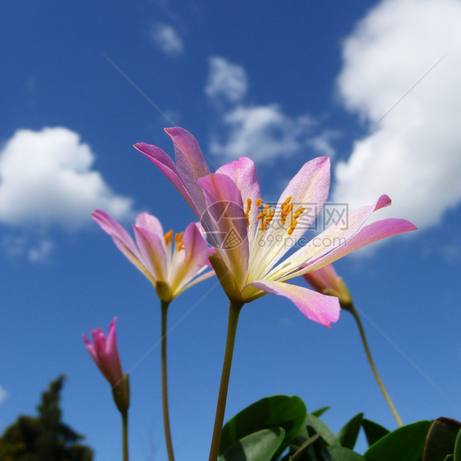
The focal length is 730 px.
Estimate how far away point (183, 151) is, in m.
0.12
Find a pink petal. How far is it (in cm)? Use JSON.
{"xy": [360, 241], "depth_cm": 11.9}
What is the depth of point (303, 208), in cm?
13.9
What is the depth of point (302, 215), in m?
0.14
